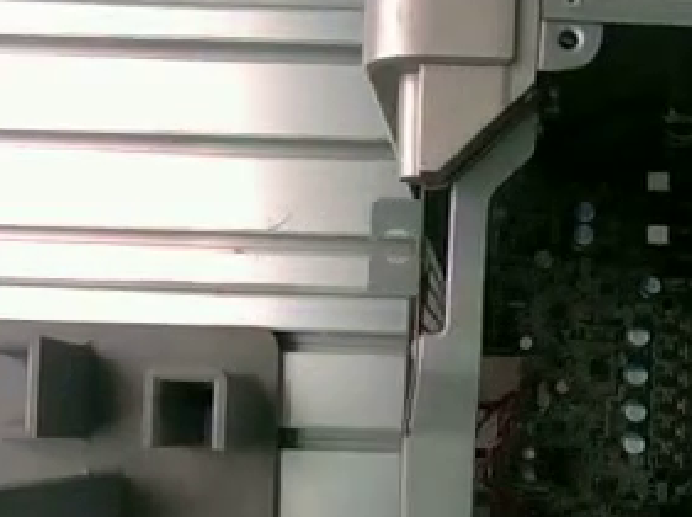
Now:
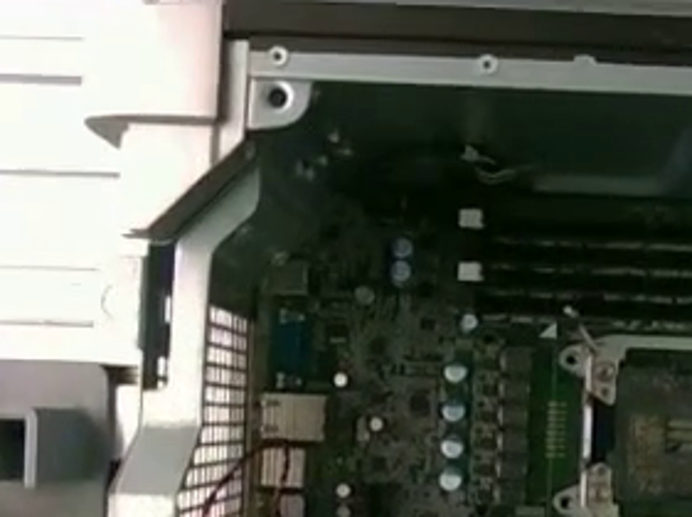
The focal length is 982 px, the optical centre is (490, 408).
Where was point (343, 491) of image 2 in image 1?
[529, 454]
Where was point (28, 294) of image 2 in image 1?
[196, 260]
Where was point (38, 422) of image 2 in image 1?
[226, 385]
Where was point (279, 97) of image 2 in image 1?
[569, 39]
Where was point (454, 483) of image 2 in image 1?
[637, 447]
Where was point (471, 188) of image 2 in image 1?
[659, 151]
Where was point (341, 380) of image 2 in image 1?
[526, 343]
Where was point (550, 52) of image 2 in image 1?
out of view
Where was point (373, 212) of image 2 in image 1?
[553, 177]
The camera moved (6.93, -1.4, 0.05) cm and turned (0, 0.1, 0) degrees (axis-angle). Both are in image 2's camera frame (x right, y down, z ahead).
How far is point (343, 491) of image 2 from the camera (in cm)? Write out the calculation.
In image 1: (529, 454)
Lens distortion: small
Without the rotation = (529, 454) rotated by (0, -0.1, 0) degrees = (527, 454)
Shift in x = 527 − 343 = 184 px
Pixels from centre = 527 − 490 = 37 px
Depth = (focal length × move right − pixels from centre × move ahead) ÷ shift = (982 × 6.93 − 37 × 0.05) ÷ 184 = (6805.26 − 1.85) ÷ 184 = 6803.41 ÷ 184 = 37.0 cm
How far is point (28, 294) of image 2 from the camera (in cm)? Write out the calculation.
In image 1: (196, 260)
Lens distortion: small
Without the rotation = (196, 260) rotated by (0, -0.1, 0) degrees = (194, 260)
Shift in x = 194 − 28 = 166 px
Pixels from centre = 194 − 490 = -296 px
Depth = (focal length × move right − pixels from centre × move ahead) ÷ shift = (982 × 6.93 − (-296) × 0.05) ÷ 166 = (6805.26 − (-14.8)) ÷ 166 = 6820.06 ÷ 166 = 41.1 cm
